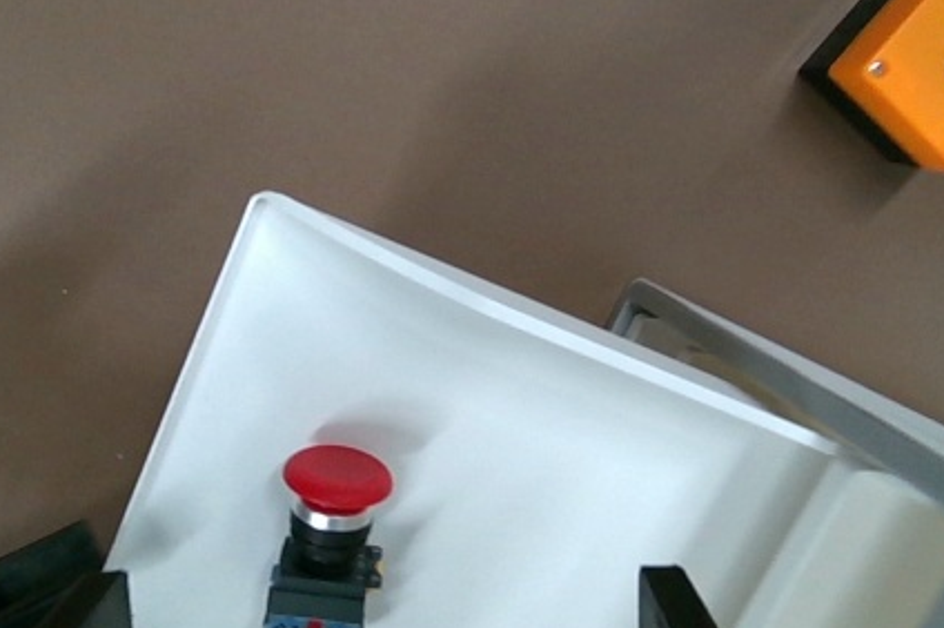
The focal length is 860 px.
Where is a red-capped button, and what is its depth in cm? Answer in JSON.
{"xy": [339, 479], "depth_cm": 29.1}
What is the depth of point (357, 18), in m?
0.43
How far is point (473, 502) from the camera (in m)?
0.32
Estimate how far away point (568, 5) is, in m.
0.43
